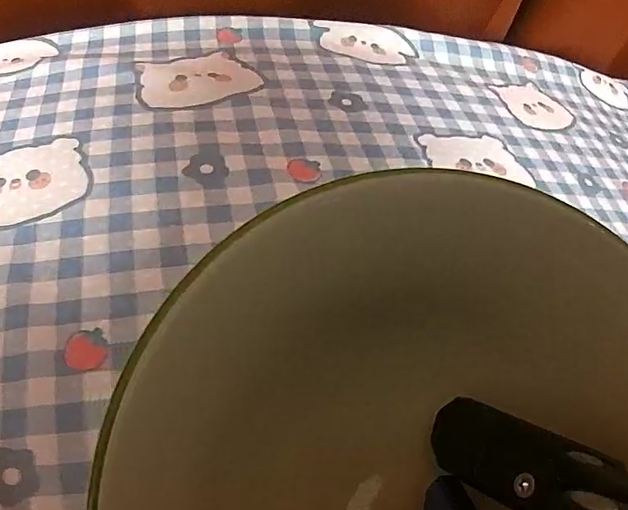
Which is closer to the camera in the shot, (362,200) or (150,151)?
(362,200)

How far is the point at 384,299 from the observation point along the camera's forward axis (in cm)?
10.2

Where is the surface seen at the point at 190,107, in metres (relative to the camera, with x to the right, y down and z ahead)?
(-0.091, -0.115, 0.367)

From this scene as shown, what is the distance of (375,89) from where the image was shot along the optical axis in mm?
433

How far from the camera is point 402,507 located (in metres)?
0.104

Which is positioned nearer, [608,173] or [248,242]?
[248,242]

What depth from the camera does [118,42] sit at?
1.365 feet

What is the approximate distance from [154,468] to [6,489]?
0.172 meters

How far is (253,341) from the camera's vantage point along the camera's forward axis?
0.087 metres

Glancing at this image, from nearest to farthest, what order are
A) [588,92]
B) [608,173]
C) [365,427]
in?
[365,427], [608,173], [588,92]

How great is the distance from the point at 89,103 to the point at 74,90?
0.026 m

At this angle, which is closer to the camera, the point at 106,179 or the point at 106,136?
the point at 106,179

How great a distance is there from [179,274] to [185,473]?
20.3 cm

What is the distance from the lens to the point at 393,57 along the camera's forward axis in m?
0.481

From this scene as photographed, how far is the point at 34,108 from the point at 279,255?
351 millimetres

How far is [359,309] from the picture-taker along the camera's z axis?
10.0 cm

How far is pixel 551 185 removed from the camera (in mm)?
406

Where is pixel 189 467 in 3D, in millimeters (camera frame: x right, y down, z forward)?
(-21, 35, 77)

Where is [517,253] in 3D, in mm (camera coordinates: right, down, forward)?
(43, -1, 101)

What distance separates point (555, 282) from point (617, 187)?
0.429 meters

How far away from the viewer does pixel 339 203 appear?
8.9 centimetres

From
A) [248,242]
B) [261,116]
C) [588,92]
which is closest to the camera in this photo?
[248,242]

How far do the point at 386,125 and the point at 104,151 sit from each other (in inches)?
8.49
